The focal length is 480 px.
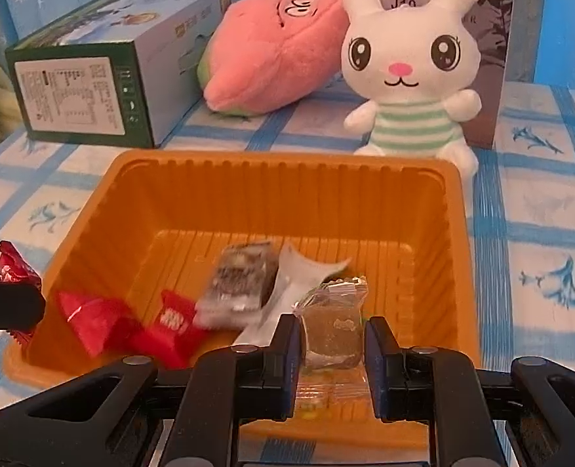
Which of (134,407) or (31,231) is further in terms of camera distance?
(31,231)

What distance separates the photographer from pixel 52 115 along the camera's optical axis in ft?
1.732

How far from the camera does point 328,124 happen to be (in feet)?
1.741

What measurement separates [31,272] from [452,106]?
13.26 inches

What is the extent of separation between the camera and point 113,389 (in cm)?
8.0

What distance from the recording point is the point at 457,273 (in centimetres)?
27.3

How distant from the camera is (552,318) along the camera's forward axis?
1.022 feet

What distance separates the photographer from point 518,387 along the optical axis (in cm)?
8.0

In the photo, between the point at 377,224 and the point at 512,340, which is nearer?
the point at 512,340

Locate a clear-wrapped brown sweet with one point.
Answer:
(333, 323)

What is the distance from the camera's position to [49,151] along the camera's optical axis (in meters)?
0.540

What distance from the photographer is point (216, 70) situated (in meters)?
0.497

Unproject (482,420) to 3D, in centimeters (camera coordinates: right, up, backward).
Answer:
(2.9, -2.9, -6.8)

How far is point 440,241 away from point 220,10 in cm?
47.1

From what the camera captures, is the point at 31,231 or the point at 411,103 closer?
the point at 411,103

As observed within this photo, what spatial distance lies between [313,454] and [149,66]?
39.9 cm

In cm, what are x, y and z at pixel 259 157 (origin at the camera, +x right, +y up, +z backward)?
(-2.1, 5.7, -36.6)

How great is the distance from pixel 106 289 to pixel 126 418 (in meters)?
0.294
